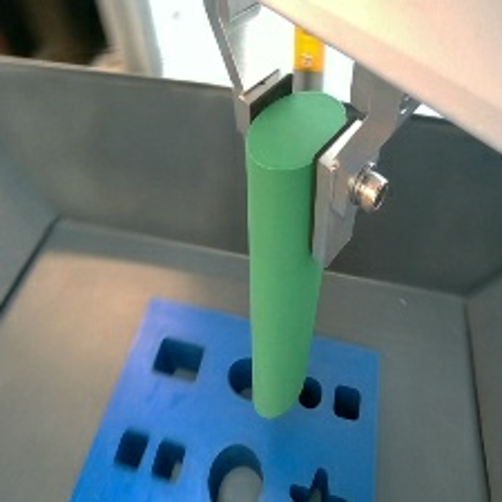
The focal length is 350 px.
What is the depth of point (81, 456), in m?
0.327
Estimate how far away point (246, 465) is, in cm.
31.6
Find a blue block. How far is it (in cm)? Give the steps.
Pixel: (179, 418)
Edges: (96, 435), (376, 447)
Apparent size = √((376 - 96)² + (447 - 435)²) = 280 px
Actual size ≈ 23.1 cm
Depth = focal length × actual size / apparent size = 350 × 23.1 / 280 = 28.9 cm
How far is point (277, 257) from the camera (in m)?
0.134
